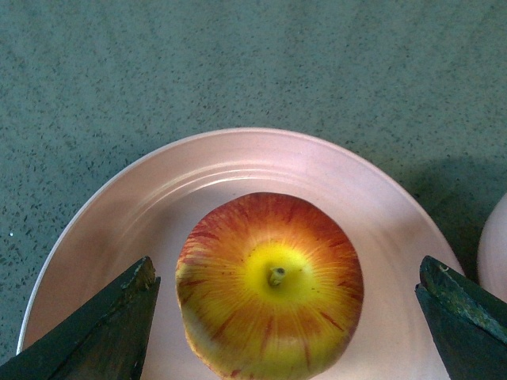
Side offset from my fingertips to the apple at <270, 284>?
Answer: left: 0.3cm
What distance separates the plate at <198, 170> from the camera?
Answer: approximately 17.8cm
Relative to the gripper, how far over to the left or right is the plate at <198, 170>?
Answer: left: 3.9cm
